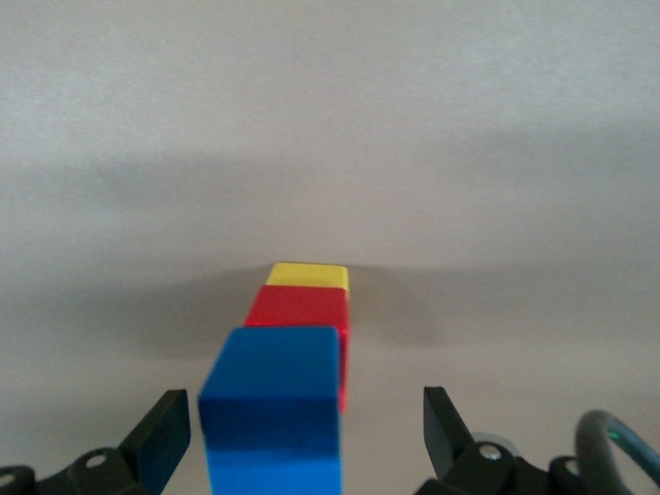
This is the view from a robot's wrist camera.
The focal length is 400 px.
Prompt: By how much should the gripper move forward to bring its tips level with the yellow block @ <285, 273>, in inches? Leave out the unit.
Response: 3.8

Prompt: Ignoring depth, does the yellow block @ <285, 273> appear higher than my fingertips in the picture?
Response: yes

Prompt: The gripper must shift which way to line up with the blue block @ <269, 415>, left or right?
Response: left

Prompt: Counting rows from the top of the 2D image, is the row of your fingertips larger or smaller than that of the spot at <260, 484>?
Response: smaller

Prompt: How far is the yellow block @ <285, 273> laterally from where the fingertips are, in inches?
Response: left by 0.7

